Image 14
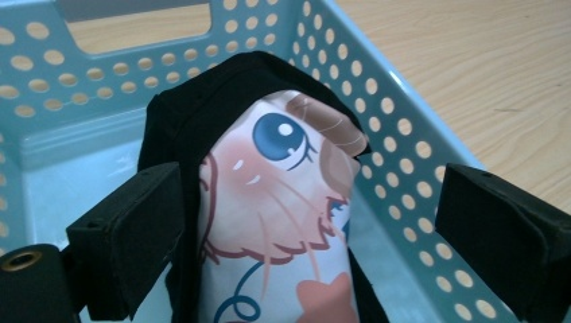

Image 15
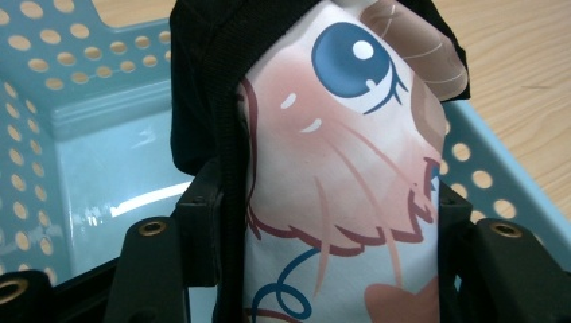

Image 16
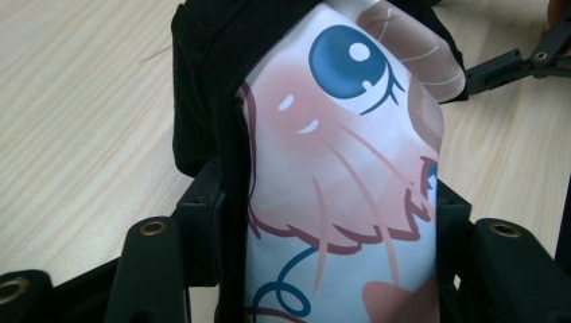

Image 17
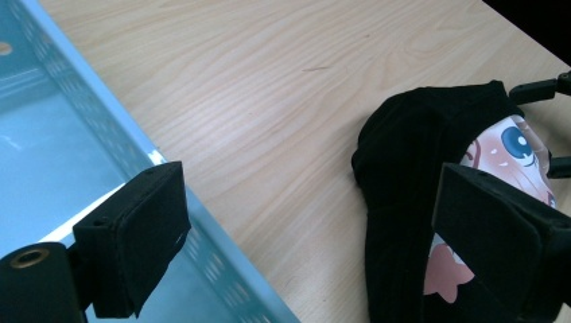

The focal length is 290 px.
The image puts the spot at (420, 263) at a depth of 15.4 cm.
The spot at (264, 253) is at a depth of 18.9 cm.
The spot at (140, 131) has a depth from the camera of 11.7 cm.
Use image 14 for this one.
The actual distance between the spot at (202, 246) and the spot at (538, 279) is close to 9.1 cm.
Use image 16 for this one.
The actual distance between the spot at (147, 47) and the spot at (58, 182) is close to 11.3 cm.
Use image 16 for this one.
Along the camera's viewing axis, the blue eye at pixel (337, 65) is 6.2 cm out.
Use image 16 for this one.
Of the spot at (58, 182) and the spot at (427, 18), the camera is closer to the spot at (427, 18).
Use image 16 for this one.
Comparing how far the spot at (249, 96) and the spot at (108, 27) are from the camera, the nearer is the spot at (249, 96).
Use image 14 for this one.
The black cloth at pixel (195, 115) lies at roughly 11.3 cm from the camera.
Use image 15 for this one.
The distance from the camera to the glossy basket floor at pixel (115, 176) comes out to 18.6 cm.
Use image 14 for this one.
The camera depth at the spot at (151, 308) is 15.1 cm.
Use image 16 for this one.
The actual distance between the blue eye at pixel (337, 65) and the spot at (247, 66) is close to 1.9 cm.
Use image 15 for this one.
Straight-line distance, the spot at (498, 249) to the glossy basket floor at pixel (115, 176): 19.9 cm.
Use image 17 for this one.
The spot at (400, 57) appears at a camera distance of 32.3 cm.
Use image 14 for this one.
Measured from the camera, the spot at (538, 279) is 6.2 cm away.
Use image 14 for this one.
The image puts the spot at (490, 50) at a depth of 32.7 cm.
